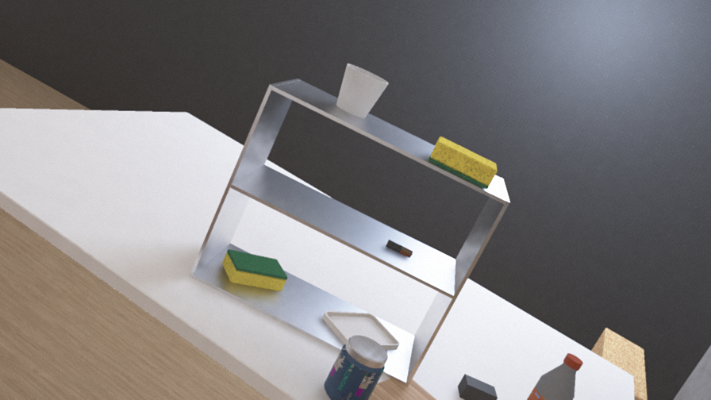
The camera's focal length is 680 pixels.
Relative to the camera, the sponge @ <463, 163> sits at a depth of 1.14 metres.
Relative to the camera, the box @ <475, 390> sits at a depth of 1.28 metres.
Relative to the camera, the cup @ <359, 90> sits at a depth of 1.22 metres.
